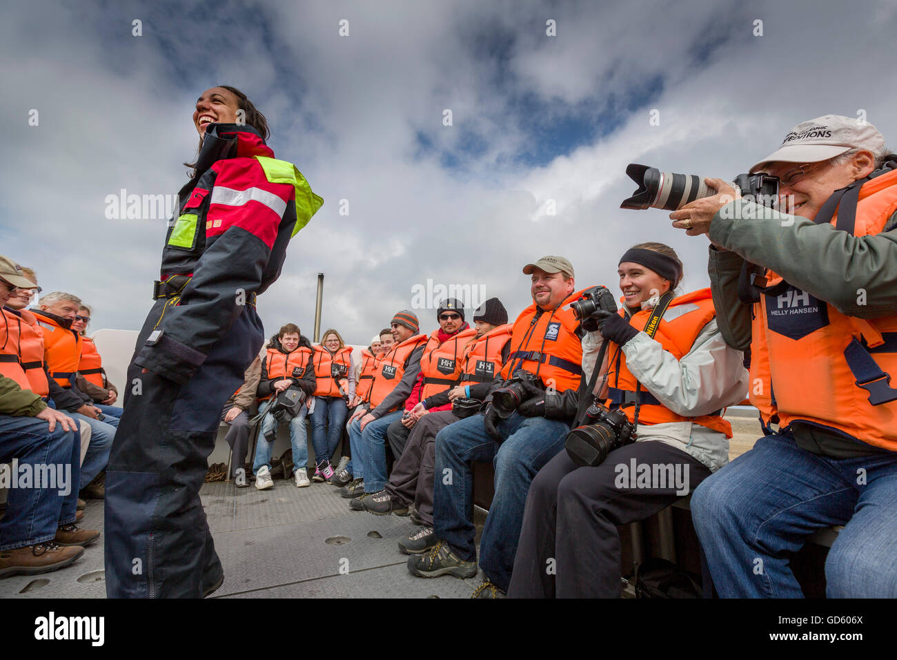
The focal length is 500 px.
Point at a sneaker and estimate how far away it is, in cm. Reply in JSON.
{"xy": [440, 563], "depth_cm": 172.7}
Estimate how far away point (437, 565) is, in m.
1.723
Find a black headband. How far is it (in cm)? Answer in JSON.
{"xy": [654, 262], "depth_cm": 161.9}
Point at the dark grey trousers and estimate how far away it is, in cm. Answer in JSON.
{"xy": [594, 517], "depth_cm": 120.7}
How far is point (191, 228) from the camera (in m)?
1.323
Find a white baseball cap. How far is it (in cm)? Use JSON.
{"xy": [825, 140], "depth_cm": 107.4}
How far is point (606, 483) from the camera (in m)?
1.231
